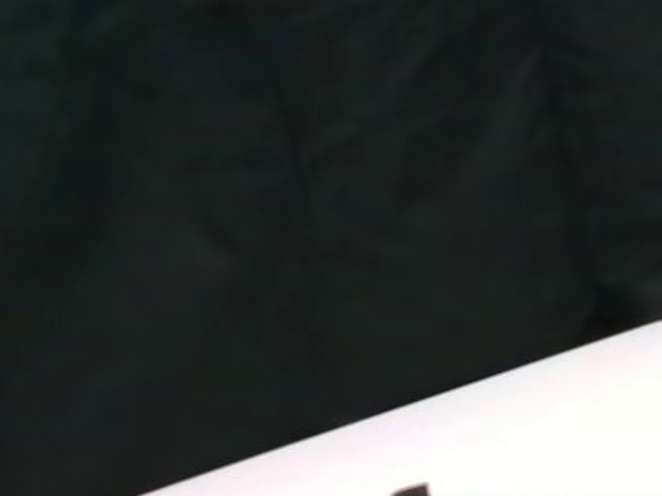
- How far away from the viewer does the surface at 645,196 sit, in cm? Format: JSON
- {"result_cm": 59.3}
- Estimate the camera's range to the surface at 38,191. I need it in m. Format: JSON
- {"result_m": 0.518}
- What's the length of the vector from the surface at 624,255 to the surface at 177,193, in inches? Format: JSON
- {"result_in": 11.3}
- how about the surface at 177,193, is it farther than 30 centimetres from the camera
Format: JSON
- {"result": true}
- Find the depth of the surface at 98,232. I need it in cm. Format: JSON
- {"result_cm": 53.0}
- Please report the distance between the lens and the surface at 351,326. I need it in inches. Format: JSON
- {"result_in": 22.5}
